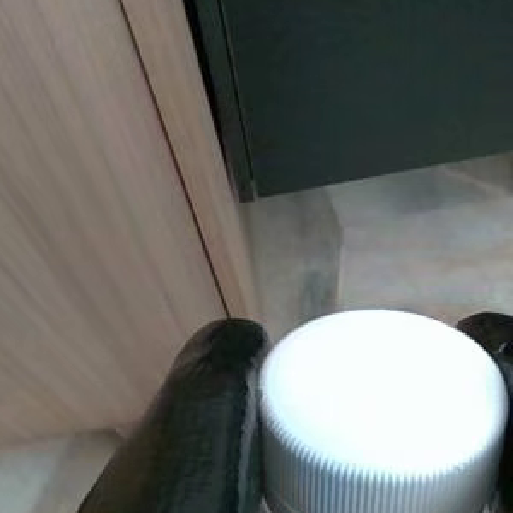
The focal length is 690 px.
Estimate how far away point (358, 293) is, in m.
0.876
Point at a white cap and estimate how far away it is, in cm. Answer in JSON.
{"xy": [382, 406], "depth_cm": 7.3}
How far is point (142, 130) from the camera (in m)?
0.351
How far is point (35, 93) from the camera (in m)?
0.317
